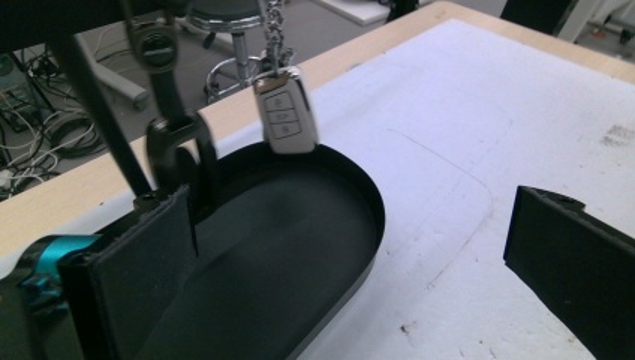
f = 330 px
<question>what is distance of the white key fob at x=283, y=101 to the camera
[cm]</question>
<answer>21.7 centimeters</answer>
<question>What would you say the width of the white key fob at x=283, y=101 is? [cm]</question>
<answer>3.6 centimeters</answer>
